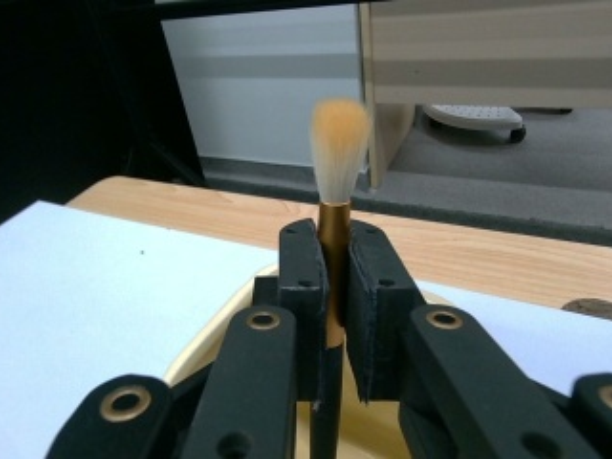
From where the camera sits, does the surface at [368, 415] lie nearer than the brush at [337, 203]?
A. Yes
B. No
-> B
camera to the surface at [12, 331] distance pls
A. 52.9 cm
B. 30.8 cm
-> B
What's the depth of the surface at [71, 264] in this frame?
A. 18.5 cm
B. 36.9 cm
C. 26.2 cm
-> B
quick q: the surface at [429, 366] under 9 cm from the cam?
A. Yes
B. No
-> A
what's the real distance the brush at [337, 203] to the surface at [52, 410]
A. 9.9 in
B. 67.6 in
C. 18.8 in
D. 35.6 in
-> A
